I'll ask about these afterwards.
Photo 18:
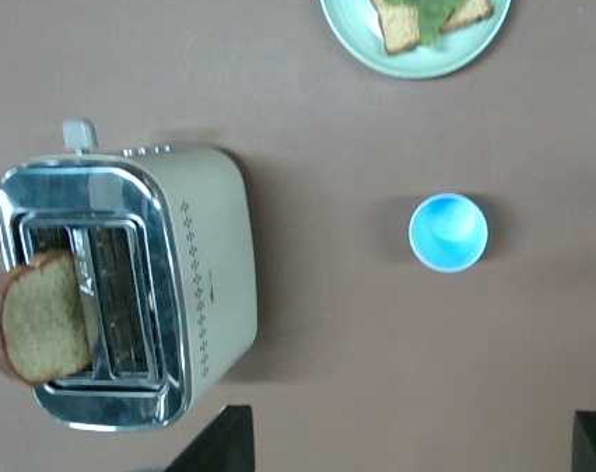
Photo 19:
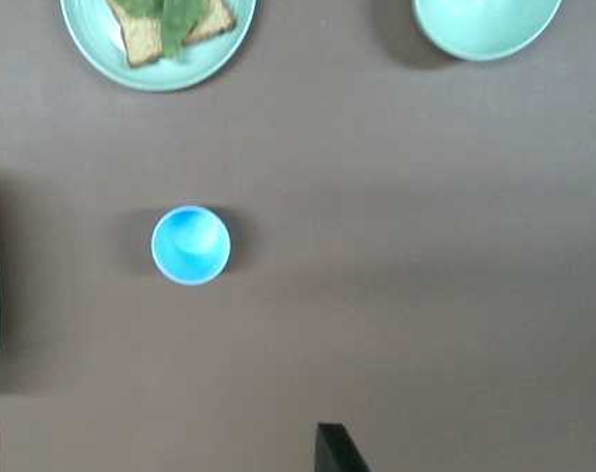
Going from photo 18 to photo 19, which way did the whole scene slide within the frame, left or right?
Left
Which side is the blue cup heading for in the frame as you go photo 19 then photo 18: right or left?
Right
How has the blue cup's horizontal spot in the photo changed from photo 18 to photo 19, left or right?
Left
